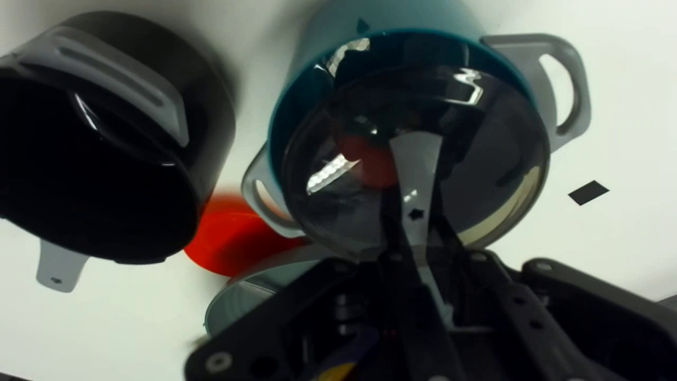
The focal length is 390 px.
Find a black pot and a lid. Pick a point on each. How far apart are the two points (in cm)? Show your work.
Black pot: pixel (118, 114), depth ~ 14.9 cm
Lid: pixel (424, 133), depth ~ 14.5 cm
Gap in the image plane ~ 11.7 cm
Depth gap = 14.9 - 14.5 = 0.4 cm
Straight-line distance = sqrt(gap in the image plane**2 + depth gap**2) = sqrt(11.7**2 + 0.4**2) = 11.7 cm
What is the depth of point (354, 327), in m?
0.123
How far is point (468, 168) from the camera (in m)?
0.157
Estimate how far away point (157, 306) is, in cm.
40.8
